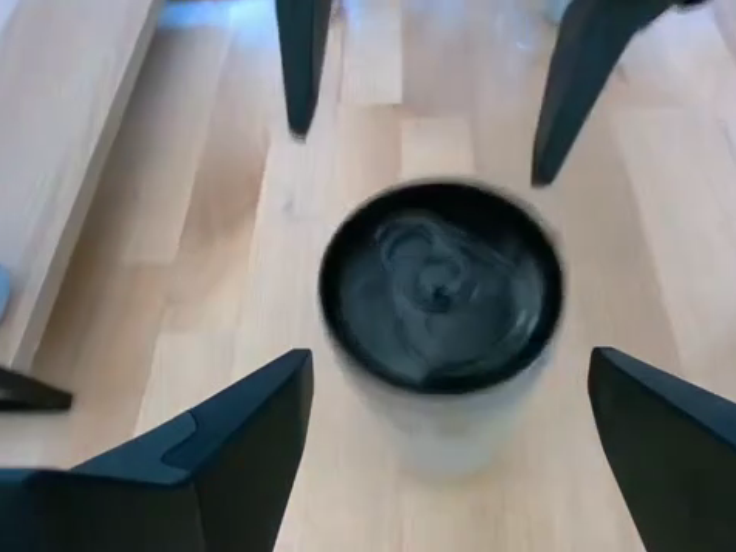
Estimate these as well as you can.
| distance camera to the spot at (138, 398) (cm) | 27 |
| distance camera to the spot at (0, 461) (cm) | 26 |
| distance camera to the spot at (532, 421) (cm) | 24 |
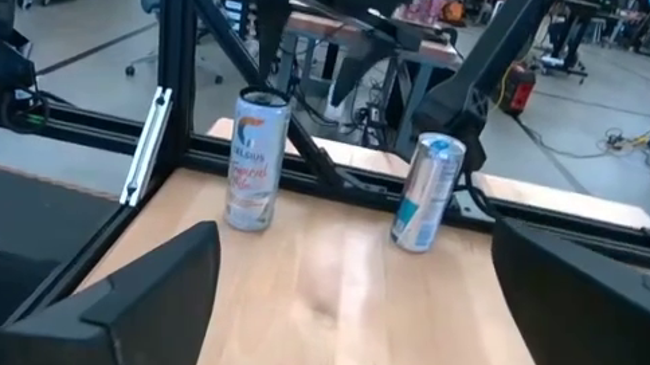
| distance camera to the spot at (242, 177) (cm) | 46 |
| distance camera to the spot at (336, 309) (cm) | 42 |
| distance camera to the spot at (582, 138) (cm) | 346 |
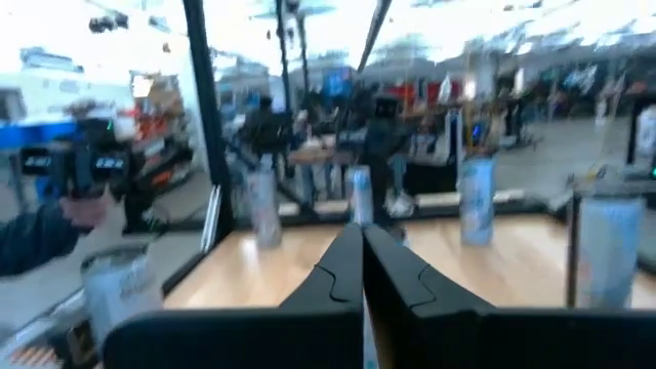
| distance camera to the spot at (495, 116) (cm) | 422 |
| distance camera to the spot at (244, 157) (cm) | 78 |
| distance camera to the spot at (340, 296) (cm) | 6 |
